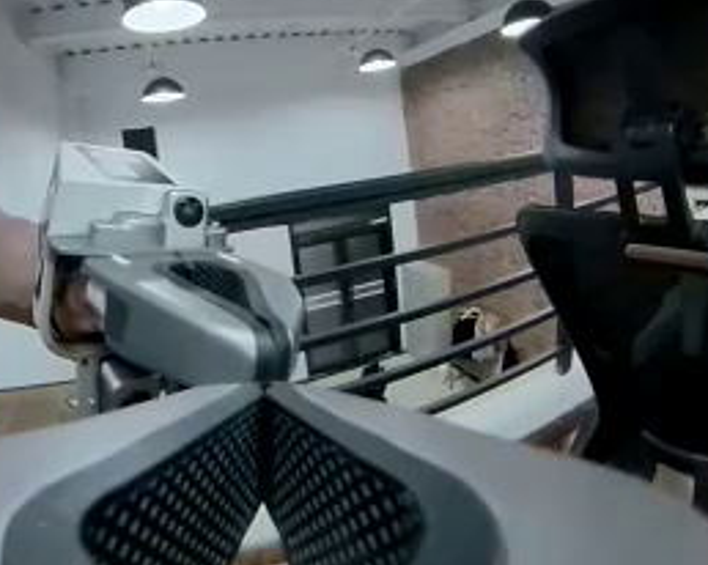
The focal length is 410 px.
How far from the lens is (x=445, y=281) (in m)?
7.374

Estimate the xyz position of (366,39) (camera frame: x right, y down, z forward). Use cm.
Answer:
(31.6, -380.7, 589.0)

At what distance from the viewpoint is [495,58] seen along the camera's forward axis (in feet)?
16.518

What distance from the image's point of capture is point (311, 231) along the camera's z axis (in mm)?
7401

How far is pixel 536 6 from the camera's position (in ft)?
9.586

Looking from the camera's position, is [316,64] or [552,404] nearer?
[552,404]

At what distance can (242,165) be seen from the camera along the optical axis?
584.5 cm

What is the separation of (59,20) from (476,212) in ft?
20.272

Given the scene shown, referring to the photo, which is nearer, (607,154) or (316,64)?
(607,154)

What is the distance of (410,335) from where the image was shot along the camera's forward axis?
27.523ft

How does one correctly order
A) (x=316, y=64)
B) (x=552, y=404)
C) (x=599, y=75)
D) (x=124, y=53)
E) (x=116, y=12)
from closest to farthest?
(x=599, y=75) < (x=552, y=404) < (x=116, y=12) < (x=124, y=53) < (x=316, y=64)

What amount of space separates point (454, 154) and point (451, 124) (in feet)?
1.567

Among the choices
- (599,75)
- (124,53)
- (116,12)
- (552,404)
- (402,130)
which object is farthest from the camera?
(402,130)

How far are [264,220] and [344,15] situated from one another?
4.516 meters

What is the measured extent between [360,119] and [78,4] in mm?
4519

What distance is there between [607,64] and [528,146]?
17.737 ft

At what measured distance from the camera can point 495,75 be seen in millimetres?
5143

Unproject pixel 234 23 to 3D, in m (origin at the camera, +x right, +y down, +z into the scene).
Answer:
(-1.278, -2.901, 3.916)

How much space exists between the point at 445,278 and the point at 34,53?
22.826 feet

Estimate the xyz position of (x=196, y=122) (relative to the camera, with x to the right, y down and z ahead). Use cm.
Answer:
(-224.8, -228.1, 534.2)

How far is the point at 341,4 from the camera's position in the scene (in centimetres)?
431.2

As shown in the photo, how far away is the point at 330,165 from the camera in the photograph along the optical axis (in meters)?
6.436

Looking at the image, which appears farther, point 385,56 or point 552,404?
point 385,56
